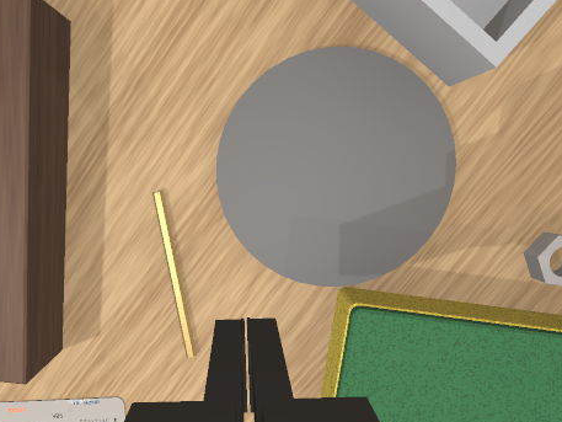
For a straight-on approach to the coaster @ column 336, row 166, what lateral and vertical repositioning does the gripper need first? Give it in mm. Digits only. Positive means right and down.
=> 36, -51
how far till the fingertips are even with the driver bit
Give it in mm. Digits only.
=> 63
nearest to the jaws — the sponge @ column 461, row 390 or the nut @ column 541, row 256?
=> sponge
